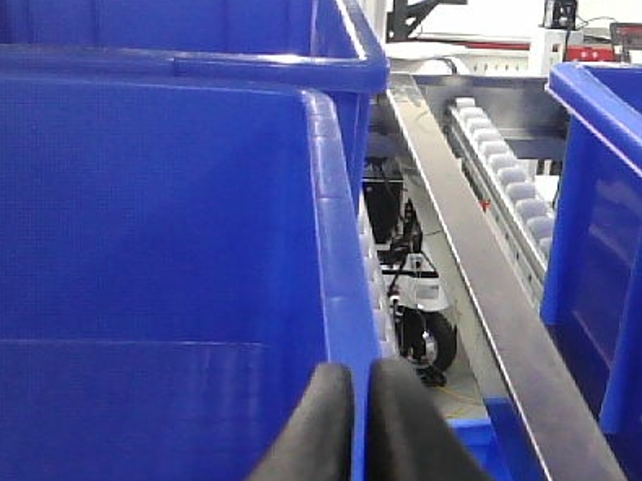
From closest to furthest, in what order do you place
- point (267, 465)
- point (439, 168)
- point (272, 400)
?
1. point (267, 465)
2. point (272, 400)
3. point (439, 168)

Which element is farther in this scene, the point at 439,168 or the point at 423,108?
the point at 423,108

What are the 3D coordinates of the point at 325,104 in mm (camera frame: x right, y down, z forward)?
(2, -66, 388)

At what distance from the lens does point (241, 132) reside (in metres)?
0.413

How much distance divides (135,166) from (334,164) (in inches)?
5.45

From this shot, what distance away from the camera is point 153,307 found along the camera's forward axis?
0.459m

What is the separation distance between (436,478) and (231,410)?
34.7cm

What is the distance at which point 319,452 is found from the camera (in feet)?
0.295

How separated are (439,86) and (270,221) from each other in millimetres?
629

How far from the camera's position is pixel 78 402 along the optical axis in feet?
1.390

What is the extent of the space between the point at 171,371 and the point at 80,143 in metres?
0.131

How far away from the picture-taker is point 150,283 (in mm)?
452

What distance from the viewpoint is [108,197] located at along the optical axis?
0.428 metres

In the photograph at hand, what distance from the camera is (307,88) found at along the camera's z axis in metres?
0.424

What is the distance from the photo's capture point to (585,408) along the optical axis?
0.396 meters

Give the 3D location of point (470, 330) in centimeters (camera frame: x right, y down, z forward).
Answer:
(9.3, 5.6, 49.8)

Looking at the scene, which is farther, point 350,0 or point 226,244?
point 350,0

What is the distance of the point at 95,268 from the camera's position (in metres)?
0.448

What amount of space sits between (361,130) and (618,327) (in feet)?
0.576

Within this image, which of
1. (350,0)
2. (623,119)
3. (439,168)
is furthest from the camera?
(439,168)

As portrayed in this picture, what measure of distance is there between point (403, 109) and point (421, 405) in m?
0.811

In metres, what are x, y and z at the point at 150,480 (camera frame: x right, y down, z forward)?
(-0.078, 0.110, 0.379)

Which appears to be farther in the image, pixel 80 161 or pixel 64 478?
pixel 80 161
